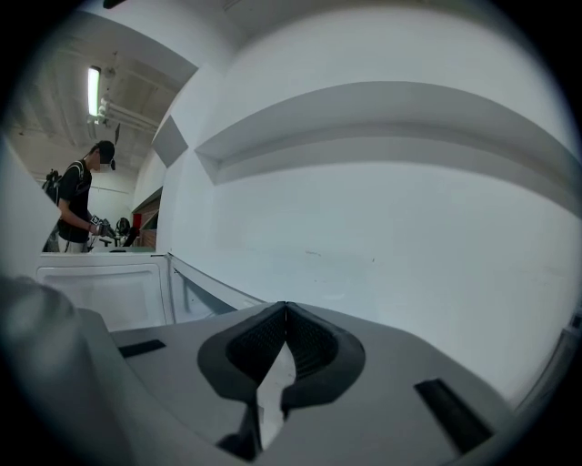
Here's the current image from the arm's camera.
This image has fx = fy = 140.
### What's the depth to the bare wall at 300,259?
(A) 23.6 centimetres
(B) 12.9 centimetres
(C) 43.3 centimetres
(D) 7.0 centimetres
C

### Which one is closer to the lens, the spot at 178,282 or the spot at 282,207, in this image?
(A) the spot at 282,207
(B) the spot at 178,282
B

### What's the spatial distance between the bare wall at 300,259 and the spot at 282,207?
(A) 72.4 centimetres
(B) 19.3 centimetres
(C) 37.4 centimetres
B

### Let me know how far beyond the spot at 339,235 the spot at 224,161 sits along the viewing direction.
(A) 18.7 centimetres
(B) 12.6 centimetres
(C) 41.3 centimetres
(D) 27.8 centimetres
D

